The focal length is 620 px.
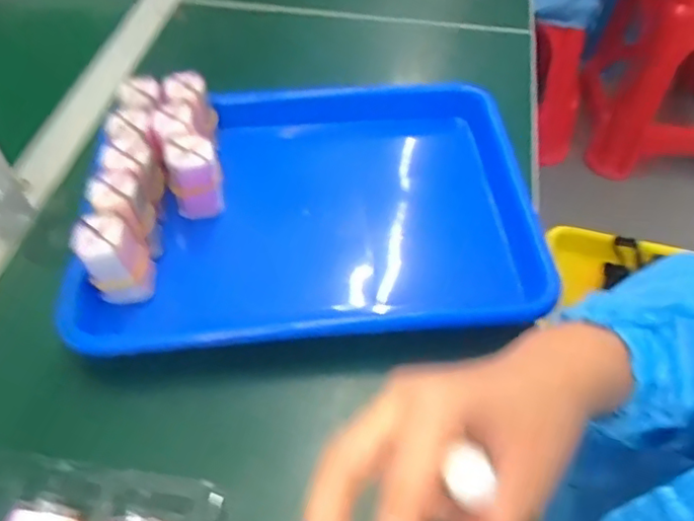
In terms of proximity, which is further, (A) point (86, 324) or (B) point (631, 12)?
(B) point (631, 12)

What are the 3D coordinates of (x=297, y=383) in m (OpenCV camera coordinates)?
(-0.033, 0.082, 0.416)

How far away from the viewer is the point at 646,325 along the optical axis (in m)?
0.302

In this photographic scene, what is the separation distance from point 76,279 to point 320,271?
0.165 m

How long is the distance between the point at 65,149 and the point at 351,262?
447 mm

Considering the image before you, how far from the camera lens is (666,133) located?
4.759ft

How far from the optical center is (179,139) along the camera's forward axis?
0.447 m

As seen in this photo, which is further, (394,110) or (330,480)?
(394,110)

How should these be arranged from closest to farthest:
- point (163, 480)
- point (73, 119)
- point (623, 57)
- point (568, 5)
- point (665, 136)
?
point (163, 480) → point (73, 119) → point (568, 5) → point (665, 136) → point (623, 57)

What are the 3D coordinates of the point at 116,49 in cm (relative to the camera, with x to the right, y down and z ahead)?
(-27.1, -24.8, 73.0)

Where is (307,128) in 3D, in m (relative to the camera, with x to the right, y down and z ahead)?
(-0.034, -0.114, 0.537)

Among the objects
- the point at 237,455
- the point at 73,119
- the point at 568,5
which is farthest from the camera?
the point at 568,5

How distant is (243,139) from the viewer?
525mm

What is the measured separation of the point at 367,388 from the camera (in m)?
0.406

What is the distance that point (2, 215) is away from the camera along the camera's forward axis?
0.425 meters

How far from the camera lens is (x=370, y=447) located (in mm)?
239

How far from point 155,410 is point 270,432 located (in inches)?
3.19

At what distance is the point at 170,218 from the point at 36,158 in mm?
349

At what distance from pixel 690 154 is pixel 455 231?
49.37 inches

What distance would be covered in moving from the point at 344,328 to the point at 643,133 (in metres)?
1.313

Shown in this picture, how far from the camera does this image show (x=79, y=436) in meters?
0.415

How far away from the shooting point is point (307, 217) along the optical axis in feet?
1.596
